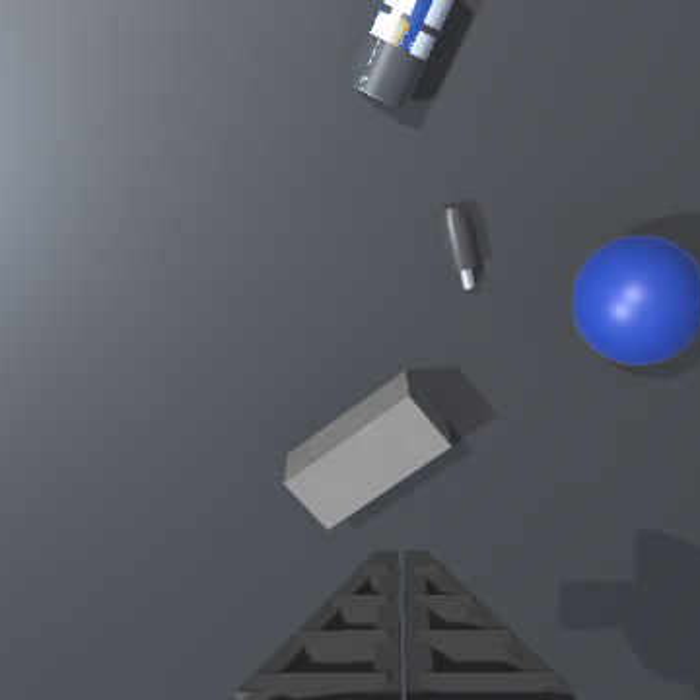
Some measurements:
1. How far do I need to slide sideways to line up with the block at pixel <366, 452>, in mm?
12 mm to the left
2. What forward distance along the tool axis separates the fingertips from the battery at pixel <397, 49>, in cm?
23 cm
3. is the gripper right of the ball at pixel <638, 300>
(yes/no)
no
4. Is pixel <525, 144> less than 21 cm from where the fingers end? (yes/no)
no
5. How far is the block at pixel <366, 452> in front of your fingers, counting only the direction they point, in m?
0.22 m
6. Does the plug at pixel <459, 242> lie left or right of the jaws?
right
